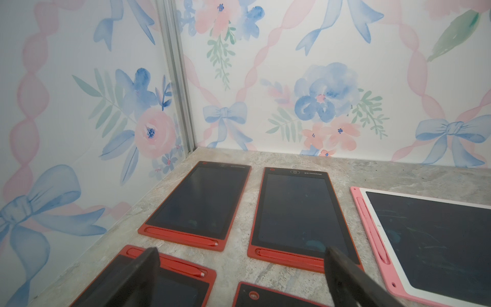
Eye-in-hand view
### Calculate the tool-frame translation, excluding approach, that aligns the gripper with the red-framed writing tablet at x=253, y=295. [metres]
Right by 0.013 metres, down by 0.126 metres.

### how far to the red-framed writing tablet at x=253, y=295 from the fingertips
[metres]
0.133 metres.

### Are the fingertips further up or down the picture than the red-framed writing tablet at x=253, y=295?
Up.

